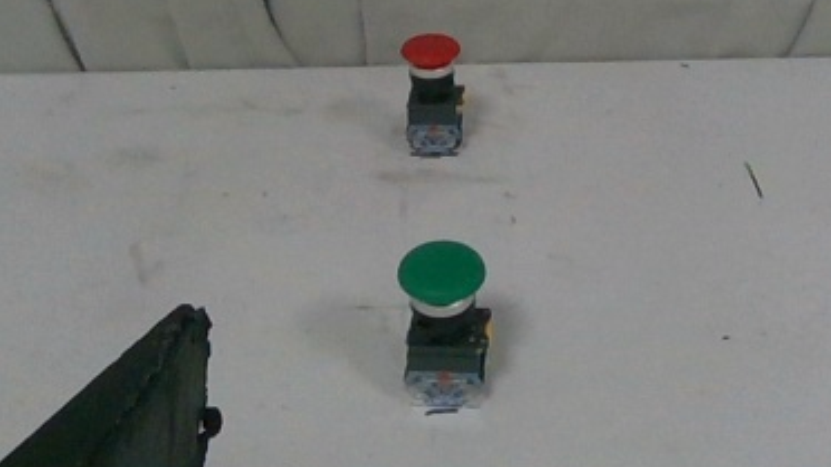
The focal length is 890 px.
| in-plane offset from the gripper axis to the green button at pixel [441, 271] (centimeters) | left: 1.8, then down: 18.4 |
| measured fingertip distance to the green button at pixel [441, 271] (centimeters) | 29.0 |
